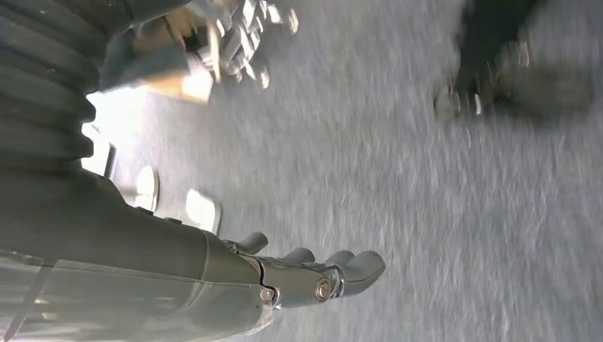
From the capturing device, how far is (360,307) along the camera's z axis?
2.278 feet
